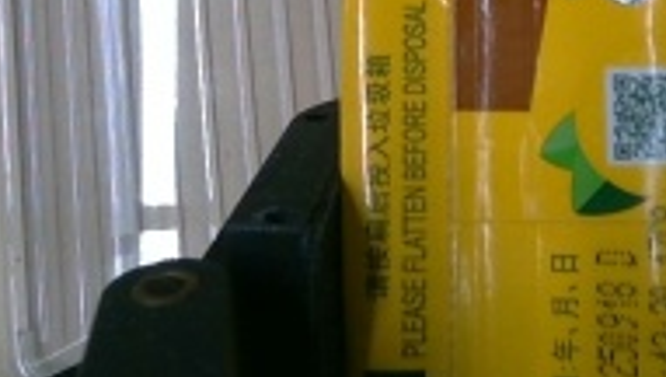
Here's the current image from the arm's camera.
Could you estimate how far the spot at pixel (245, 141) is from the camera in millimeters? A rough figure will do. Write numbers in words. one hundred ninety-seven millimetres
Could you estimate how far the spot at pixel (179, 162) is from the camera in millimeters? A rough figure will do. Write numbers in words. two hundred millimetres
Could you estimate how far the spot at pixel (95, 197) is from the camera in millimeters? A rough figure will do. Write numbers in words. two hundred four millimetres
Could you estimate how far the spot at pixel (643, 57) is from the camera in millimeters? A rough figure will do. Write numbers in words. sixty-one millimetres
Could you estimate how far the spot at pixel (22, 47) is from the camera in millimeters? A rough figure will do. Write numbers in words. two hundred six millimetres
